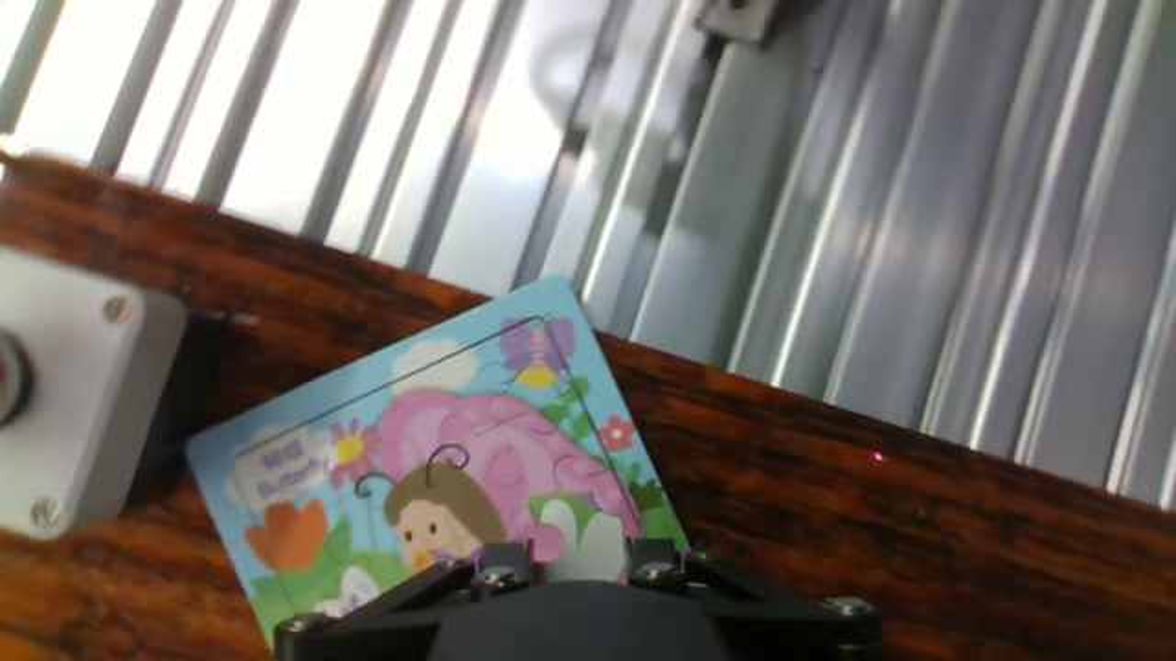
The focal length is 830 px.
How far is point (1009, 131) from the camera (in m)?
0.332
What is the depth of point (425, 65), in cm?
31.8
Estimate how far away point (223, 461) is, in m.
0.295
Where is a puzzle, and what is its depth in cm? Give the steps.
Location: (454, 447)
Endpoints: (240, 580), (625, 409)
Apparent span = √((625 − 240)² + (580 − 409)²) = 421 px
Actual span ≈ 14.8 cm
Depth = focal length × actual span ÷ apparent span = 830 × 14.8 ÷ 421 = 29.2 cm
